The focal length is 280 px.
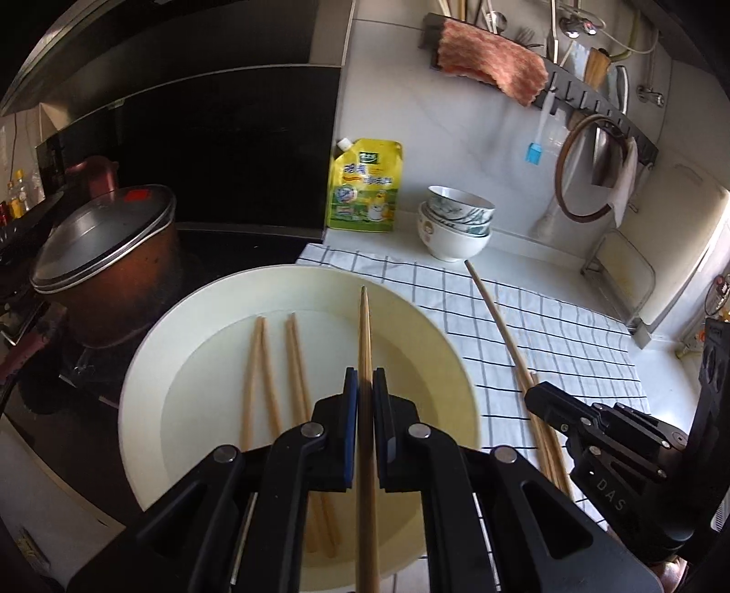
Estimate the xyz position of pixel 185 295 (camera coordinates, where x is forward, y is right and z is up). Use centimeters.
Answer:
(25.8, -19.5, 1.2)

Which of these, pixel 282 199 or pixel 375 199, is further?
pixel 375 199

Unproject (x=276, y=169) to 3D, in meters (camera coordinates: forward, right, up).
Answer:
(0.393, -0.140, 0.217)

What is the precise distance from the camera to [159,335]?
7.83 inches

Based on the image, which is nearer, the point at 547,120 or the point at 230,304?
the point at 230,304

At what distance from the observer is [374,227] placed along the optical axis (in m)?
0.51

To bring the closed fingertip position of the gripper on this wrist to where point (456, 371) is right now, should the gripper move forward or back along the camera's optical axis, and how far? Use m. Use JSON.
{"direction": "forward", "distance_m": 0.097}

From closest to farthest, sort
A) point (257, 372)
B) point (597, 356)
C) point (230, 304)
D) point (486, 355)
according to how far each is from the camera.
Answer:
point (257, 372) < point (230, 304) < point (486, 355) < point (597, 356)

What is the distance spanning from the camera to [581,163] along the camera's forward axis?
39.6 cm

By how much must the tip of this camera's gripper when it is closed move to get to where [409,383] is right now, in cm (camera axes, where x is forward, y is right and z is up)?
(13.6, 4.5, -4.2)

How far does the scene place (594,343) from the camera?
0.39m

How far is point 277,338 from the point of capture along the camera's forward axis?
0.28m

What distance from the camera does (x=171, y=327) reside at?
0.701 feet

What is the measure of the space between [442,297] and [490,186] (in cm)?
27.3

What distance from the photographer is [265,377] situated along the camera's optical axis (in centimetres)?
24.4

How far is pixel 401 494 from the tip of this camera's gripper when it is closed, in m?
0.14

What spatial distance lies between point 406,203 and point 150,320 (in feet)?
1.52

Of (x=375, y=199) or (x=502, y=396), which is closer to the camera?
(x=502, y=396)

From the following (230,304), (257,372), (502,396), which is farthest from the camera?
(502,396)

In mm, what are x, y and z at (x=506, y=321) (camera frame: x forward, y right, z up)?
(387, 216, -23)

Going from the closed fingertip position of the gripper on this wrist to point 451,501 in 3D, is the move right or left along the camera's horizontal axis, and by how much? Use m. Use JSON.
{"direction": "right", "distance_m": 0.019}

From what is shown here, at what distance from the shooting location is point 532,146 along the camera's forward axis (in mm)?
355

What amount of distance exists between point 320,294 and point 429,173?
33.5 centimetres

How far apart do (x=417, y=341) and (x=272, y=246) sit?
0.980 feet

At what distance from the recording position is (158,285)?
0.21 m

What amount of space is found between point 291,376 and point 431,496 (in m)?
0.22

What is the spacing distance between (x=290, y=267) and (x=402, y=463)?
241 mm
